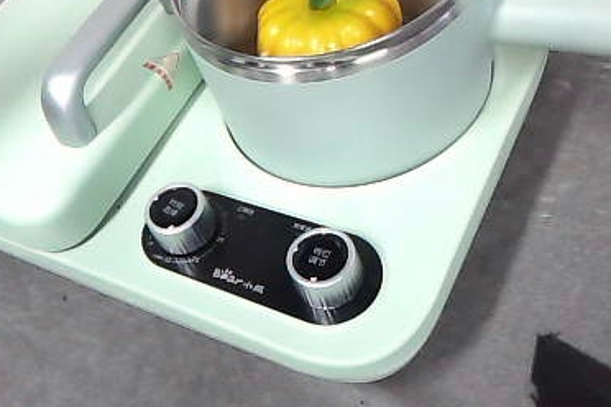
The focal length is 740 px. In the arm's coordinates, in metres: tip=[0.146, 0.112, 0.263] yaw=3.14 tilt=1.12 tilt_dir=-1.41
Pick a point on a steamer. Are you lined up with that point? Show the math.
Steamer: at (358, 114)
Going straight down, the gripper lands: below the picture
Gap right in the picture ~ 0.005 m
Gap up in the picture ~ 0.189 m
Picture right, in the arm's axes = (cos(yaw), sin(yaw)) = (cos(3.14), sin(3.14)) = (-1.000, 0.002)
Picture up, in the arm's axes = (-sin(yaw), cos(yaw)) = (-0.002, -1.000)
Move = gap right * picture right + gap up * picture up = 0.005 * (-1.000, 0.002) + 0.189 * (-0.002, -1.000) = (-0.005, -0.189) m
Goal = tip + move = (0.146, 0.112) + (-0.005, -0.189) = (0.141, -0.077) m
Distance to move = sqrt((-0.005)**2 + (-0.189)**2) = 0.189 m
Lined up (within 0.02 m)? 0.189 >= 0.02, so no
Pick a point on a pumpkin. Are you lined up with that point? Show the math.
Pumpkin: at (329, 10)
Going straight down, the gripper lands: below the picture
Gap right in the picture ~ -0.001 m
Gap up in the picture ~ 0.255 m
Picture right, in the arm's axes = (cos(yaw), sin(yaw)) = (cos(3.14), sin(3.14)) = (-1.000, 0.002)
Picture up, in the arm's axes = (-sin(yaw), cos(yaw)) = (-0.002, -1.000)
Move = gap right * picture right + gap up * picture up = -0.001 * (-1.000, 0.002) + 0.255 * (-0.002, -1.000) = (0.000, -0.255) m
Goal = tip + move = (0.146, 0.112) + (0.000, -0.255) = (0.146, -0.143) m
Distance to move = sqrt(0.000**2 + (-0.255)**2) = 0.255 m
Lined up (within 0.02 m)? 0.255 >= 0.02, so no
